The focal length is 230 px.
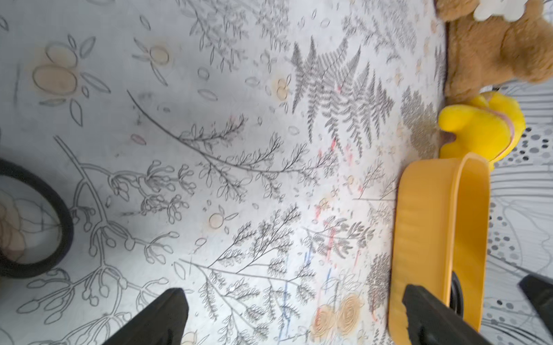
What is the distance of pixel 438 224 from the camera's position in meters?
0.228

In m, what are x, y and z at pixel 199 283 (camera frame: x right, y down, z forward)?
(-0.044, 0.061, 0.140)

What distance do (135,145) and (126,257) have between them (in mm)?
51

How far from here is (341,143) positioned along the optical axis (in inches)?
8.25

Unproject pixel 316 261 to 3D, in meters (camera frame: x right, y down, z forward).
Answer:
(0.035, 0.072, 0.199)

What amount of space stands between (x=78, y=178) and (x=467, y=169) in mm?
407

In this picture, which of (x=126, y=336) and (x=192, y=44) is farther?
(x=192, y=44)

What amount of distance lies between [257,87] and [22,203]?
0.122m

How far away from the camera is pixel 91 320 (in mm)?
111

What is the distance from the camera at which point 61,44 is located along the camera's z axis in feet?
0.325

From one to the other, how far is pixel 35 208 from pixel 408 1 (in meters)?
0.374

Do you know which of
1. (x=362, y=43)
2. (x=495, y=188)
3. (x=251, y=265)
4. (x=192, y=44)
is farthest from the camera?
(x=495, y=188)

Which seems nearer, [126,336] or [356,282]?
[126,336]

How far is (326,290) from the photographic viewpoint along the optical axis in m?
0.209

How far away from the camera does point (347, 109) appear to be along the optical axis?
0.212m

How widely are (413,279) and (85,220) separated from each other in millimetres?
288

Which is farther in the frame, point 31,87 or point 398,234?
point 398,234

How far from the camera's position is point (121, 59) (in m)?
0.111

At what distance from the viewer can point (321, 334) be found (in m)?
0.208

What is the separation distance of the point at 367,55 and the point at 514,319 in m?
0.676

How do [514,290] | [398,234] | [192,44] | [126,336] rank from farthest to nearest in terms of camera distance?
[514,290] → [398,234] → [192,44] → [126,336]

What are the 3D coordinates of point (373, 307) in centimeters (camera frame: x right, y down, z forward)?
(11.0, 14.3, 26.0)

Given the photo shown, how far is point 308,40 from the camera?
178 millimetres
